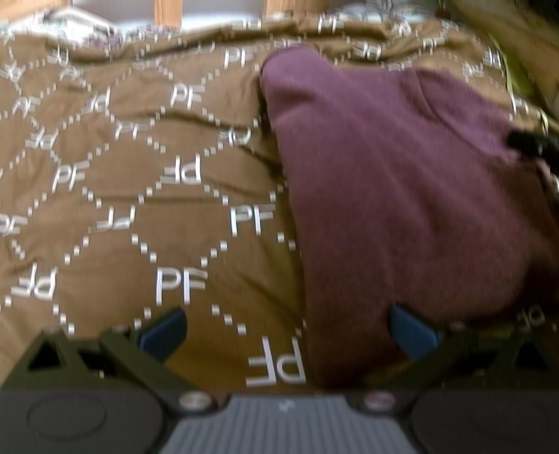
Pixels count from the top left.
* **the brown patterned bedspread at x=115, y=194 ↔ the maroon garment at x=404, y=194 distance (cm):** 20.1
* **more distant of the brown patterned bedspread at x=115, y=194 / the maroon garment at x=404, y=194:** brown patterned bedspread
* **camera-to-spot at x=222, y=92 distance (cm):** 28.3
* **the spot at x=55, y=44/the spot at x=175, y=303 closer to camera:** spot at x=175, y=303
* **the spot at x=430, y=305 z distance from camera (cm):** 14.6
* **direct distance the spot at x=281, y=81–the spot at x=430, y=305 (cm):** 19.1
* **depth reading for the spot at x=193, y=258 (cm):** 19.8
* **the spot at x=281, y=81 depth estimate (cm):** 22.8
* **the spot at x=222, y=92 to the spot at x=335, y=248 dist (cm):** 20.5
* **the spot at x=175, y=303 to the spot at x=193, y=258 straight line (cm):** 3.5
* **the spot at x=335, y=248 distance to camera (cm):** 16.1
